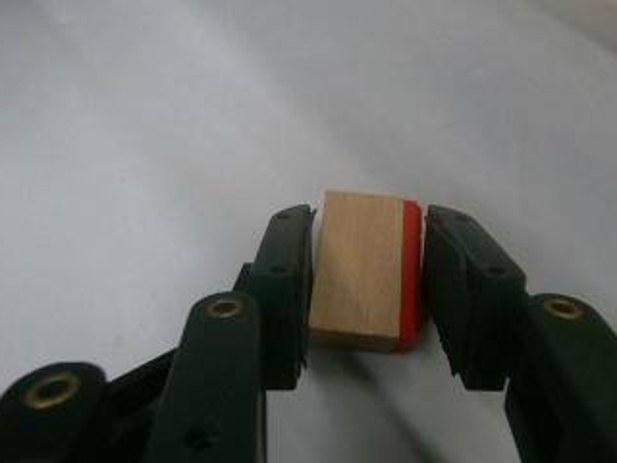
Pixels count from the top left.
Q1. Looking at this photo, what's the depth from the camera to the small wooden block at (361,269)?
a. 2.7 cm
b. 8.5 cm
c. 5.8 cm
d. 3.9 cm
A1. b

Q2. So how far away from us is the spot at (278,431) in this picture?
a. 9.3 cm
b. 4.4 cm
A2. a

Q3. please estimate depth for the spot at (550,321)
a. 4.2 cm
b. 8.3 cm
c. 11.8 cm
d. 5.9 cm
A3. d

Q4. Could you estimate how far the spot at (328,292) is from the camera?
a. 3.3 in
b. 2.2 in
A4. a

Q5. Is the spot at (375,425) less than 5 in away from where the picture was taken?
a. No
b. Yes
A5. b

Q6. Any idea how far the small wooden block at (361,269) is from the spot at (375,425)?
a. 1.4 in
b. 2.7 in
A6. a

